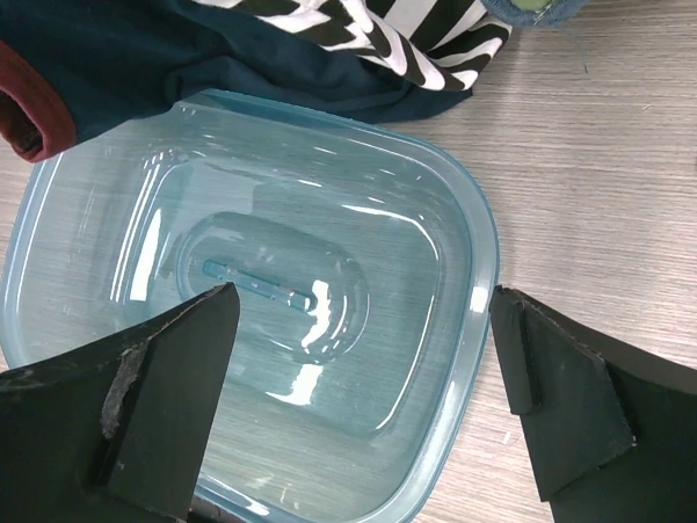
Turning the camera which way, right or left, would succeed in moving the cloth at (99,53) toward the centre of the frame?
A: left B: right
Answer: A
After turning this image 90 degrees to the right, is the cloth at (99,53) in the top or bottom half?
A: top B: bottom
Answer: A
Would you agree or disagree that, from the camera's view, the maroon strap at (37,125) is not on the gripper's right?
A: agree B: disagree
Answer: A
